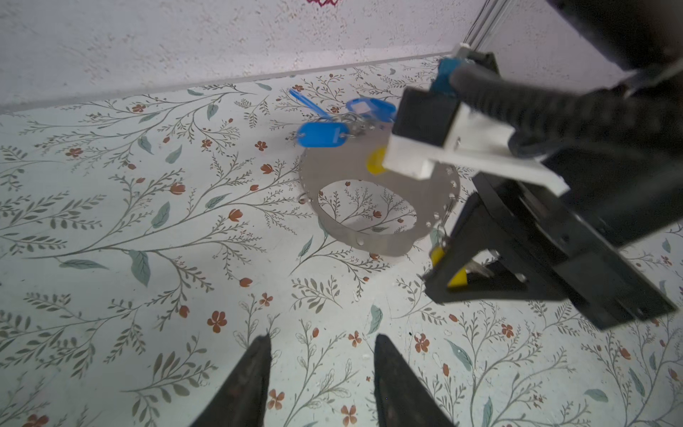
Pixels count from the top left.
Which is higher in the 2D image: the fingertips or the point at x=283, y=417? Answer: The fingertips.
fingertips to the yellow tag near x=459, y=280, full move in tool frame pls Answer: Right by 4.2 in; down by 1.5 in; forward by 3.0 in.
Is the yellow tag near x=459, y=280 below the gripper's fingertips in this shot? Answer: No.
